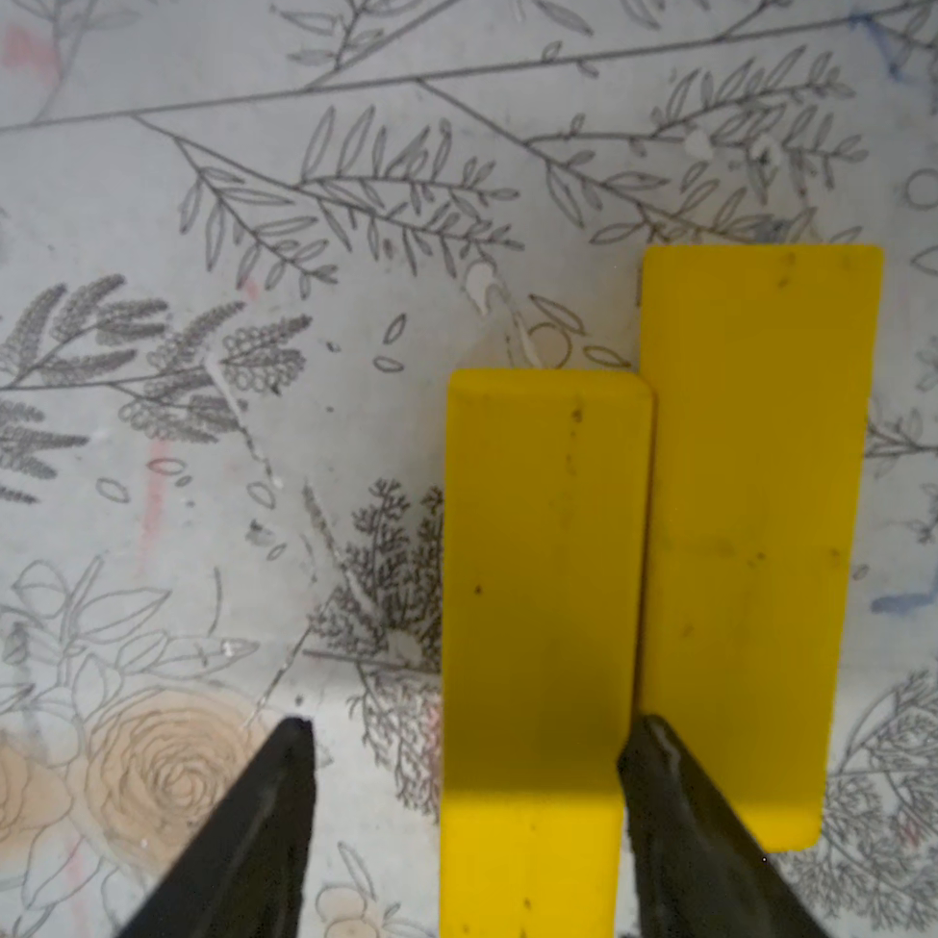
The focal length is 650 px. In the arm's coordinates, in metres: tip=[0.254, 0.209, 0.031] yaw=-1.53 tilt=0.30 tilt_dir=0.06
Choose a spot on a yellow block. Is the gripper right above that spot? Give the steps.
Yellow block: at (539, 555)
Going straight down, the gripper lands at: (474, 724)
Error right in the picture ≈ 0.009 m
Error up in the picture ≈ 0.027 m
Picture right, in the arm's axes = (cos(yaw), sin(yaw)) = (cos(-1.53), sin(-1.53)) = (0.041, -0.999)
Picture up, in the arm's axes = (-sin(yaw), cos(yaw)) = (0.999, 0.041)
Move = error right × picture right + error up × picture up = 0.009 × (0.041, -0.999) + 0.027 × (0.999, 0.041) = (0.027, -0.008) m
New position = tip + move = (0.254, 0.209) + (0.027, -0.008) = (0.281, 0.201) m
Distance to move = √(0.027² + (-0.008)²) = 0.028 m
Lined up (within 0.02 m)? 0.028 ≥ 0.02, so no
